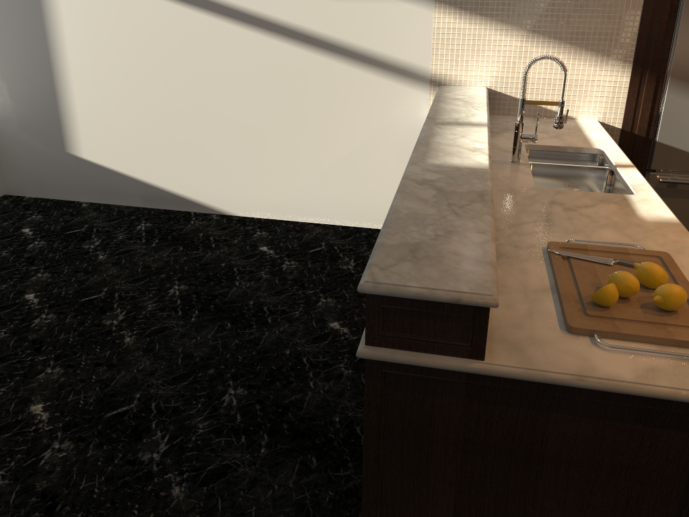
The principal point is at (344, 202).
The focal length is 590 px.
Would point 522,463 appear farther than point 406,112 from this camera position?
No

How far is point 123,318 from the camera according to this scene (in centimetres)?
328

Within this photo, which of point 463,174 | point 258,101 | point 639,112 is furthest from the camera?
point 258,101

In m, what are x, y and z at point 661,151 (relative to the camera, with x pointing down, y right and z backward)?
(-0.33, 2.06, -3.85)

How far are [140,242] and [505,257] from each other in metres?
3.00

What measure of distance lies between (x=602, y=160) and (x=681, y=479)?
208 cm

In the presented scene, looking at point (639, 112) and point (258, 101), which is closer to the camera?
point (639, 112)

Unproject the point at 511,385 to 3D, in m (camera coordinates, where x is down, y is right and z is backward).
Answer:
(0.45, 0.41, -1.45)

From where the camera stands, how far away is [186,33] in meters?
4.27

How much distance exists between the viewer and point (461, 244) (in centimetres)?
161

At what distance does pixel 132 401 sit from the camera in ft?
8.66

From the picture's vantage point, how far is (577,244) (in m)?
2.01

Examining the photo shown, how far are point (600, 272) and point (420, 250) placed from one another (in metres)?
0.63

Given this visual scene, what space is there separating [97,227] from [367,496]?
3454mm

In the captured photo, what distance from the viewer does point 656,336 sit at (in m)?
1.49

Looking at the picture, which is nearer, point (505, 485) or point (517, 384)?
point (517, 384)

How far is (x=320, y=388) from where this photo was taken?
8.97ft

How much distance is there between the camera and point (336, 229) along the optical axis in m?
4.46

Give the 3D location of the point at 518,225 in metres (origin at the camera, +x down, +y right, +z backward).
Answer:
(0.09, 0.65, -2.22)

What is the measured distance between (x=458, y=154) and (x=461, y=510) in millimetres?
1325

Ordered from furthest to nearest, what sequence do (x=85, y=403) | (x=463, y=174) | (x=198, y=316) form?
(x=198, y=316)
(x=85, y=403)
(x=463, y=174)

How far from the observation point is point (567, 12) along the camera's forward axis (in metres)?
3.69

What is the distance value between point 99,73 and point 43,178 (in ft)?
3.67
